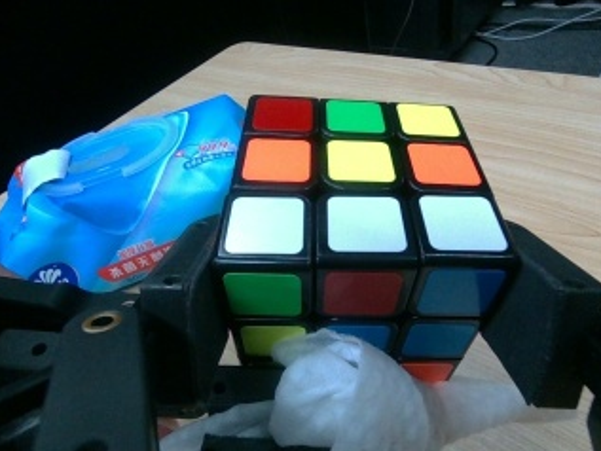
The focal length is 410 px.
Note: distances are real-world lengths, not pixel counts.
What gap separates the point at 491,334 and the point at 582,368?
0.020m

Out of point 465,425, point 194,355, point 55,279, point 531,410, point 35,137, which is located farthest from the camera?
point 35,137

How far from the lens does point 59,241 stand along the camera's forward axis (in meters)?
0.266

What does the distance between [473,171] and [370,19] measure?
1.541m

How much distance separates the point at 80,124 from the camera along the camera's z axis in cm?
75.8

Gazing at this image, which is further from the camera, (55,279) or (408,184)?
(55,279)

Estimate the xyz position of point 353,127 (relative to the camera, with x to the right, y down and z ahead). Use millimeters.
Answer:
(13, -24, 101)

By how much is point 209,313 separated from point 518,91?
37.9 centimetres

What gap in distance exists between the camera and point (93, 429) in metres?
0.047

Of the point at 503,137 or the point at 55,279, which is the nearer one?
the point at 55,279

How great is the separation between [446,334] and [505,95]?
0.341m

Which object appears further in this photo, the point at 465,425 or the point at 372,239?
the point at 465,425

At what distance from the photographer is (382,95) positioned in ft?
1.347

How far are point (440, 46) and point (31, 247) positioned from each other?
1.536 m

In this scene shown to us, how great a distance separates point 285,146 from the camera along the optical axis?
94 mm

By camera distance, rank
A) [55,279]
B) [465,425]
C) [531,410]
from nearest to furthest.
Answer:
[465,425]
[531,410]
[55,279]

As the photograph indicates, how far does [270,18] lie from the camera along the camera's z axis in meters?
1.057

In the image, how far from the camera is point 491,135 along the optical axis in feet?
1.077

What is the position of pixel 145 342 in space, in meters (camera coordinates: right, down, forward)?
(-0.024, 0.018, 0.063)

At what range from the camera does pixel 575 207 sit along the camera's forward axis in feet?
0.848

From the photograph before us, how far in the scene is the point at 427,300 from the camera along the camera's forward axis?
3.27 inches

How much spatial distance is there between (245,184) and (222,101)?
26.1 centimetres

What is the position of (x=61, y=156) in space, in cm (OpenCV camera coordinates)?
(-16.9, -4.9, 29.4)
